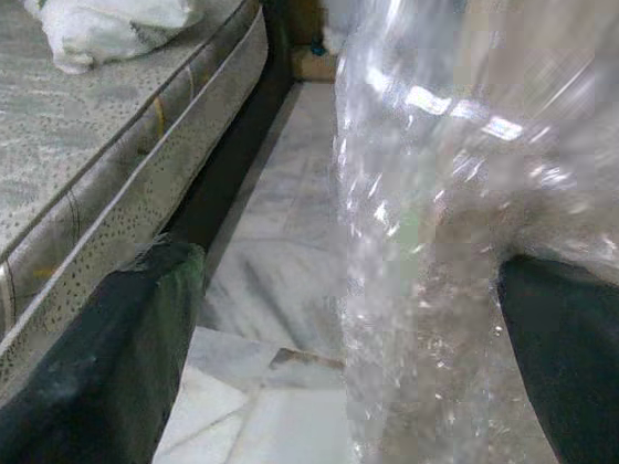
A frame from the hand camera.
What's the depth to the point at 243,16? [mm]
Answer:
Approx. 1144mm.
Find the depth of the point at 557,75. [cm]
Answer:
Approx. 7.6cm.
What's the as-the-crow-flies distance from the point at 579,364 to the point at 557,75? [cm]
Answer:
Approx. 4.7cm.
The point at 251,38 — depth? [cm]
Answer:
Approx. 118.2cm.
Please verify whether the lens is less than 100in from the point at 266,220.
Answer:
Yes.
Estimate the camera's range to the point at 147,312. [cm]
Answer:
Approx. 6.8cm.
